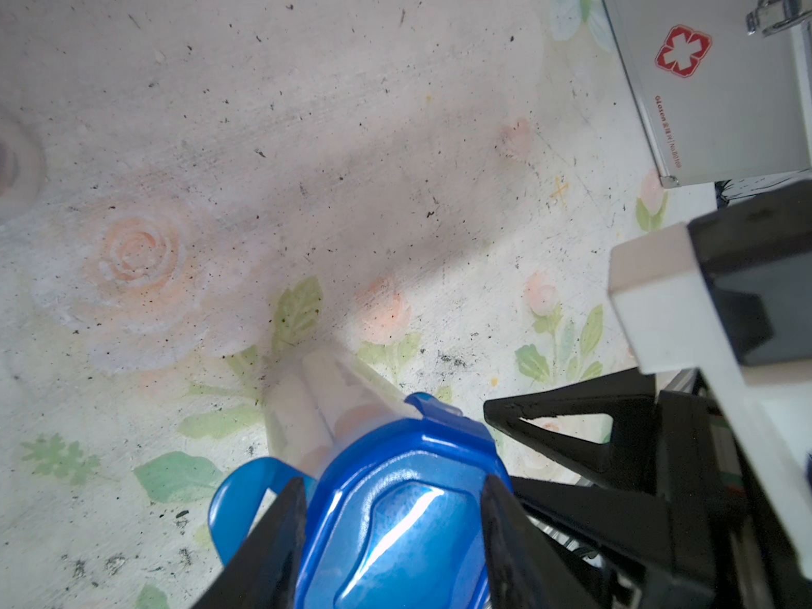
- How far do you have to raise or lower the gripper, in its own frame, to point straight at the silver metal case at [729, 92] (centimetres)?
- Up by 10.2 cm.
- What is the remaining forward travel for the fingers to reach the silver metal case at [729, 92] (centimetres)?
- 27.3 cm.
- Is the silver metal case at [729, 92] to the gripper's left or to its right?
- Right.
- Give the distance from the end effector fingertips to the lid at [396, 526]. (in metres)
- 0.017 m.
